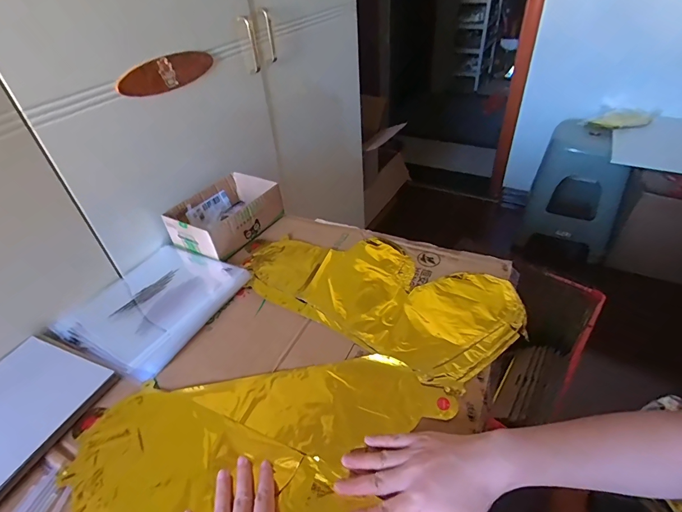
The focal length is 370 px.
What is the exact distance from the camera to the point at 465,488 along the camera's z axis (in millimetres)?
333

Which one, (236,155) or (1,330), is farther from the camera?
(236,155)

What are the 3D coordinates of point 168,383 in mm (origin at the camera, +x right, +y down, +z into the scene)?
(-221, 164, 477)

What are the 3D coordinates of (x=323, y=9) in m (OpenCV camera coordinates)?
(-0.054, -0.772, 1.167)

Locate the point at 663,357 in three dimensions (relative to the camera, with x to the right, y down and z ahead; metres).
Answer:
(1.323, 0.417, 1.524)

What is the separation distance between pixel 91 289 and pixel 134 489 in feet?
1.232

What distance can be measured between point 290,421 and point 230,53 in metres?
0.678

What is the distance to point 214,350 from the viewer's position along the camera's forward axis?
51.8 centimetres

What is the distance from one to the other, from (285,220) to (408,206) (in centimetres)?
164.8

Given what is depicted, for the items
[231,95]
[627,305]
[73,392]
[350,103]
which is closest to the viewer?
[73,392]

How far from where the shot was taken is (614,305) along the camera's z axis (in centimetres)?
157.3

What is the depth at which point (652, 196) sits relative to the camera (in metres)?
1.675

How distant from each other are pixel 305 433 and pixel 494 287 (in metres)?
0.348

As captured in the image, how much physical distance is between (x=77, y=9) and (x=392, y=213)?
183.6 centimetres

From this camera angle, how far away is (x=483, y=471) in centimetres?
33.9

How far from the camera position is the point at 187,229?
2.077 feet

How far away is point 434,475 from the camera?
0.342 meters

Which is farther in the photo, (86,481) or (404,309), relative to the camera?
(404,309)

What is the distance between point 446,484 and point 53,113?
27.10 inches

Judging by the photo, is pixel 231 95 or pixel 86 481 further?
pixel 231 95

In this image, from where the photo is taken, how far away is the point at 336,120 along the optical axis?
4.918 feet

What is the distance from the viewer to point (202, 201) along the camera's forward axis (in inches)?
28.71

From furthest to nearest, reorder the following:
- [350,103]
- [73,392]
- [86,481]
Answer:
[350,103] → [73,392] → [86,481]
